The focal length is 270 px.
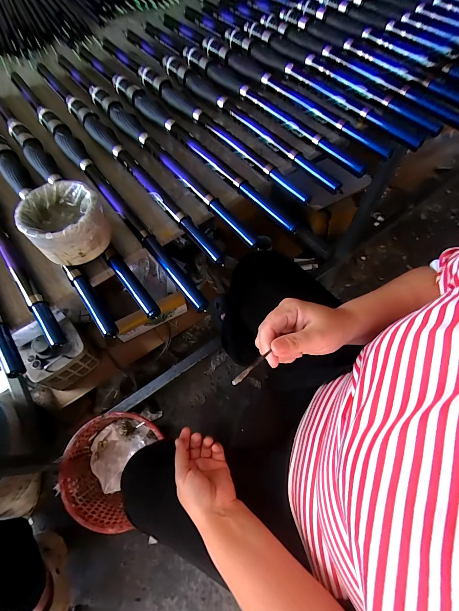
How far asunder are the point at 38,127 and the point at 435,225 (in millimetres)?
1627

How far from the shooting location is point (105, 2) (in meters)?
0.676

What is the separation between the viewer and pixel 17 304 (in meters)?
0.305

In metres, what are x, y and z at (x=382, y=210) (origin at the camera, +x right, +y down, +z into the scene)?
(0.737, -0.445, 1.382)

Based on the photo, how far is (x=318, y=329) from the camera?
0.266 m

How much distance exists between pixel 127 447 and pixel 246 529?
1.876ft

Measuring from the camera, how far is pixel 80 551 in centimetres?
75.8

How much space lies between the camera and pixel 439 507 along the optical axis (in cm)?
16.2

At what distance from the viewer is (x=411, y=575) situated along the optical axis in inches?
5.87

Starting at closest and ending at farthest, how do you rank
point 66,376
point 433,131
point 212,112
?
point 433,131
point 212,112
point 66,376

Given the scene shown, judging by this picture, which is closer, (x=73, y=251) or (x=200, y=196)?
(x=73, y=251)

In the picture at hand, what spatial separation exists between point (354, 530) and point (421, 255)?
1.423 m

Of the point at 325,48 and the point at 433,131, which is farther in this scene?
the point at 325,48

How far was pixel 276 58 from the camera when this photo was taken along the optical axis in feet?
1.719

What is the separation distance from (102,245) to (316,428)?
0.361 meters

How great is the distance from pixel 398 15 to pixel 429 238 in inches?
39.91

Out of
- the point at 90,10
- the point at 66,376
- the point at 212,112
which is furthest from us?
the point at 66,376

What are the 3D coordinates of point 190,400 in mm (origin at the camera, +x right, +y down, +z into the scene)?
(-157, 385, 1031)

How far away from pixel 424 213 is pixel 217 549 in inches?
64.72

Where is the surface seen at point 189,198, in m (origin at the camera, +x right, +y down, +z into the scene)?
(-0.056, -0.142, 0.376)

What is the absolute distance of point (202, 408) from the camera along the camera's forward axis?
101.8cm

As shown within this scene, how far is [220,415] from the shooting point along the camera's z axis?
1.017m

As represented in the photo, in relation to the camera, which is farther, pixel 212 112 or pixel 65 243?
pixel 212 112
